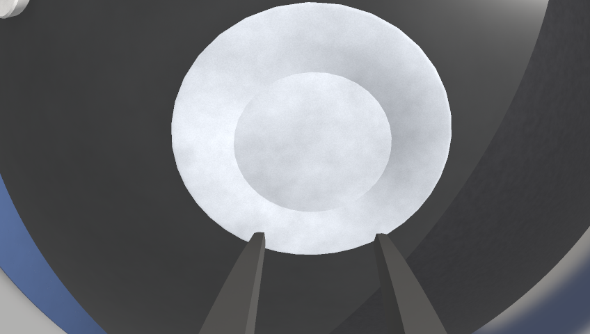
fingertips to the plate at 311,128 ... 9.4 cm
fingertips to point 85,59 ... 24.4 cm
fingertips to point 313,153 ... 9.2 cm
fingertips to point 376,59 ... 12.0 cm
